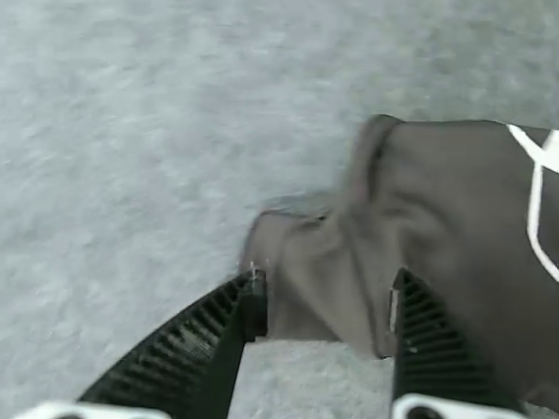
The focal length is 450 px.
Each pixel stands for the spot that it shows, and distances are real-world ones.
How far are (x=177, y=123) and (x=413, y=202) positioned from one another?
0.127m

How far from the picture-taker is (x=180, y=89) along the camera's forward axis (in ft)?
0.769

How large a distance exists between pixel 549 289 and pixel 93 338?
232 millimetres

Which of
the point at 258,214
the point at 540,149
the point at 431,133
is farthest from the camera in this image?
the point at 258,214

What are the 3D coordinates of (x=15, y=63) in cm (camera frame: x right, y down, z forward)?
(-14.1, -7.8, 23.8)

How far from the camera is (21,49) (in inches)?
9.32

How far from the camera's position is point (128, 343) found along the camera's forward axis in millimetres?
257

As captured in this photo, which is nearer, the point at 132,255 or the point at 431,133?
the point at 431,133

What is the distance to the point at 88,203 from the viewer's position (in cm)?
24.6

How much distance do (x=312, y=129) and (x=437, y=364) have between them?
0.161 metres

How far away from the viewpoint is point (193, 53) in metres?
0.232

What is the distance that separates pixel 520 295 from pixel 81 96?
0.234 m

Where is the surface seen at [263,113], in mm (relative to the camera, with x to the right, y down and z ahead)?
(-9, -50, 234)

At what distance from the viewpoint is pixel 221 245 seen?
245 mm

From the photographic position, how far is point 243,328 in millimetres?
117

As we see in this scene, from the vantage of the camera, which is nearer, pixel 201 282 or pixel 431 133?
pixel 431 133

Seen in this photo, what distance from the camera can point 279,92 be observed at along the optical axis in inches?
9.14

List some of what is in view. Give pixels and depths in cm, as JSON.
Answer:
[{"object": "shirt", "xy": [465, 223], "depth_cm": 20.1}]
